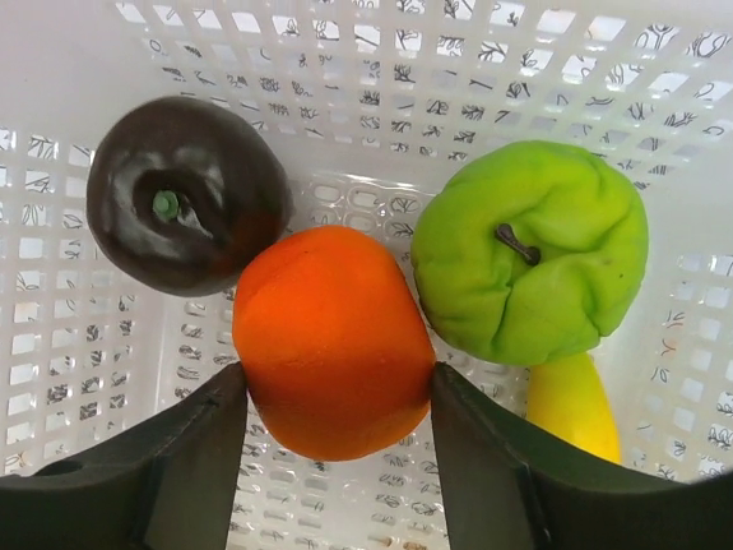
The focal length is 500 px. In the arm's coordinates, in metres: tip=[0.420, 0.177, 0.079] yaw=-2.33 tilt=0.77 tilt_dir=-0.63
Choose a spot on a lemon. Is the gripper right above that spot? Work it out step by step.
Lemon: pixel (569, 405)
Going straight down, the gripper lands at: (339, 376)
Error right in the picture ~ 0.075 m
Error up in the picture ~ -0.015 m
Picture right, in the arm's axes = (cos(yaw), sin(yaw)) = (cos(-2.33), sin(-2.33)) = (-0.688, -0.725)
Picture up, in the arm's axes = (-sin(yaw), cos(yaw)) = (0.725, -0.688)
Move = error right * picture right + error up * picture up = 0.075 * (-0.688, -0.725) + (-0.015) * (0.725, -0.688) = (-0.062, -0.044) m
New position = tip + move = (0.420, 0.177) + (-0.062, -0.044) = (0.358, 0.133) m
Length of the move = sqrt((-0.062)**2 + (-0.044)**2) = 0.076 m
Lined up (within 0.02 m)? 0.076 >= 0.02, so no
